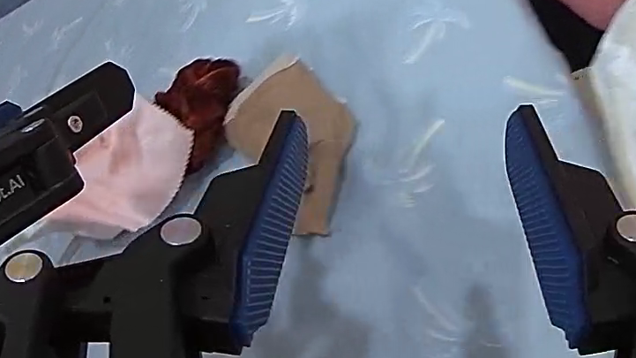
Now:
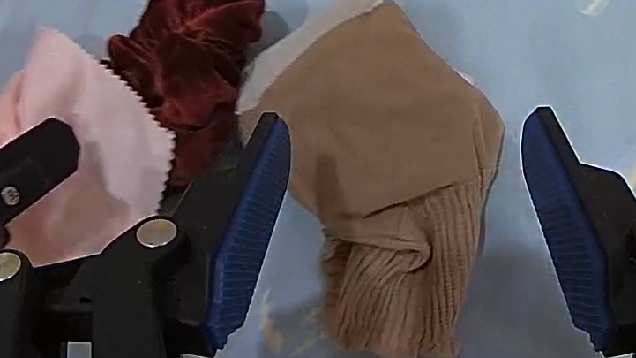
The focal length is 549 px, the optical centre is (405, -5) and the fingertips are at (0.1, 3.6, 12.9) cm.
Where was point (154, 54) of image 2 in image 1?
[182, 98]
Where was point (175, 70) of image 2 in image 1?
[194, 101]
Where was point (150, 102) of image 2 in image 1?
[177, 121]
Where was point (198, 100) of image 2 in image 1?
[207, 121]
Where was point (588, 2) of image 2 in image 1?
[410, 57]
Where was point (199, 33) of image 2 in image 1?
[206, 84]
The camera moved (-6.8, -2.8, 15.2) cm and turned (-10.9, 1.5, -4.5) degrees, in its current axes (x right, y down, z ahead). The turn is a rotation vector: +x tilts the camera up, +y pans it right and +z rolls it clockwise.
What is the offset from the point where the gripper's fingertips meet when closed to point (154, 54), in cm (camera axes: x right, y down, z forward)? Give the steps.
In image 1: (182, 98)
Lens distortion: too large to triangulate
Depth: about 17.1 cm
Right of the camera: about -8.5 cm
Down from the camera: about 2.0 cm
From the fingertips = (right, down, depth) - fingertips = (-8.5, 2.0, 17.1) - (0.1, 3.6, 12.9) = (-8.6, -1.6, 4.2) cm
If I closed now, would that point be between the fingertips? no
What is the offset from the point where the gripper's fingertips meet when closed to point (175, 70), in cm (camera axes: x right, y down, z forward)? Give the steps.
In image 1: (194, 101)
Lens distortion: too large to triangulate
Depth: about 16.4 cm
Right of the camera: about -7.4 cm
Down from the camera: about 2.4 cm
From the fingertips = (right, down, depth) - fingertips = (-7.4, 2.4, 16.4) - (0.1, 3.6, 12.9) = (-7.5, -1.2, 3.5) cm
If I closed now, would that point be between the fingertips? no
